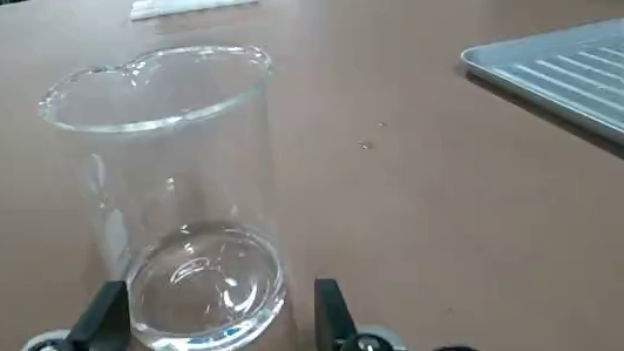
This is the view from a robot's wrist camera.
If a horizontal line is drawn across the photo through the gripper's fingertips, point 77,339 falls below it.
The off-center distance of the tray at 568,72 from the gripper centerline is 9.8 inches right.
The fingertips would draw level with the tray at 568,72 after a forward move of 7.7 inches.
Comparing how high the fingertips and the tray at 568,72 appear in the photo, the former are lower.
